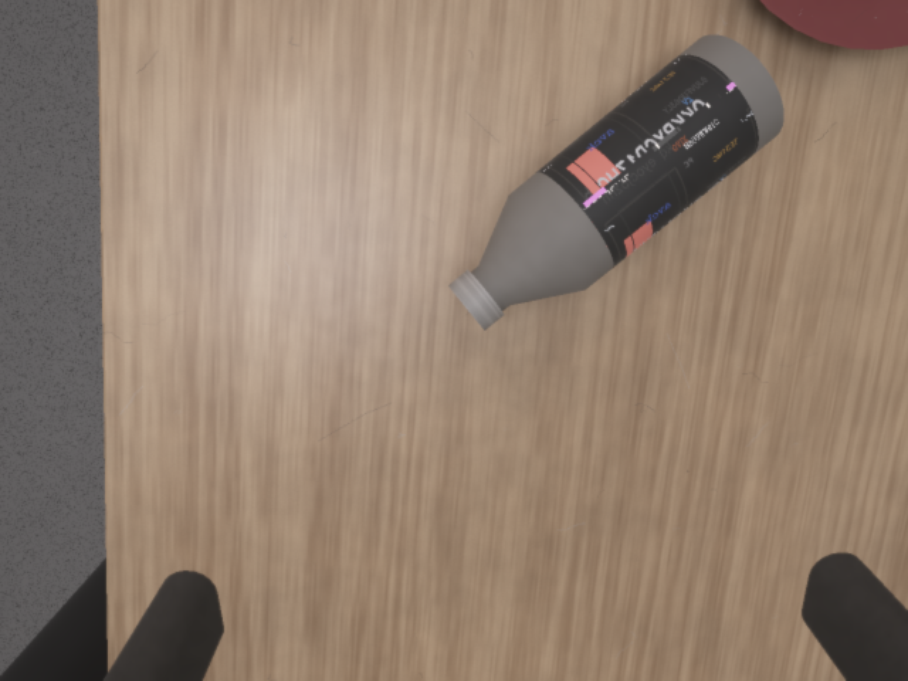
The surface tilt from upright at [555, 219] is 69 deg.
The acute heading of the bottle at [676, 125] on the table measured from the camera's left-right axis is 39 deg.
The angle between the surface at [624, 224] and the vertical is 67 deg.
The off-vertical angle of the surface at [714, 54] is 43 deg.
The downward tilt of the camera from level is 79 deg.
